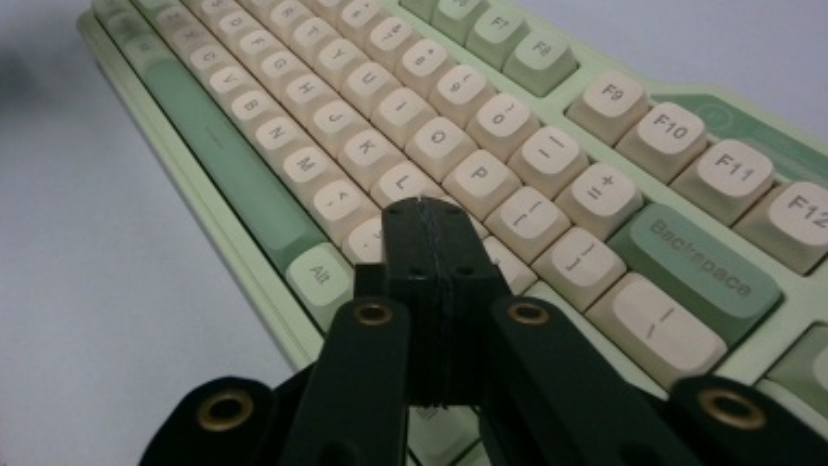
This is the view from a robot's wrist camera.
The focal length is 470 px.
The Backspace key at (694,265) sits 4.6 in from the camera.
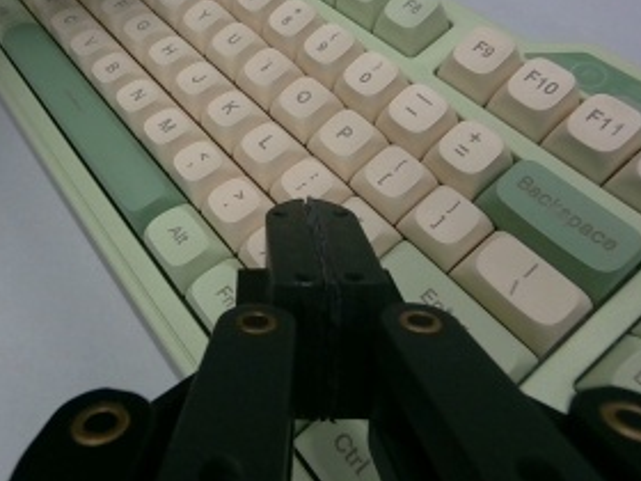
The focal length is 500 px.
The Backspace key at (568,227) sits 4.6 in from the camera.
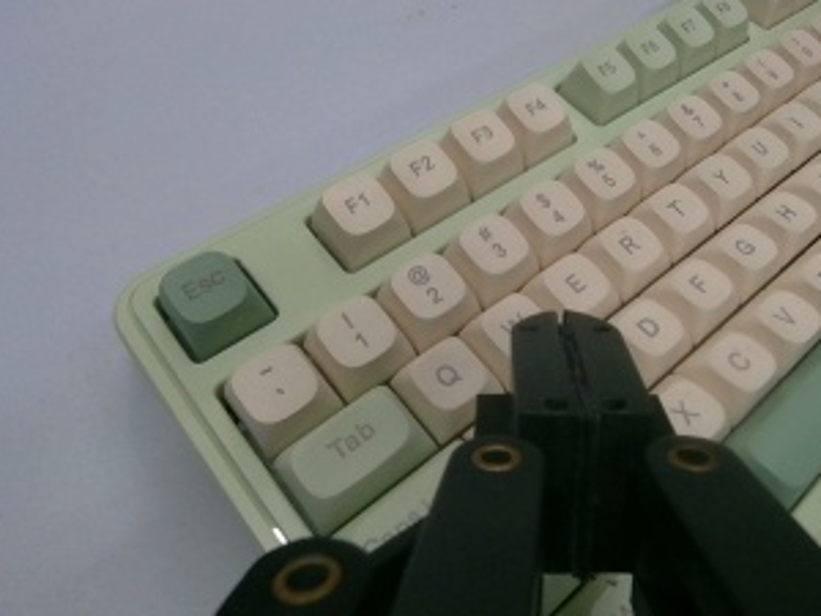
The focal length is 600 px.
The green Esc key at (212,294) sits 4.8 in from the camera.
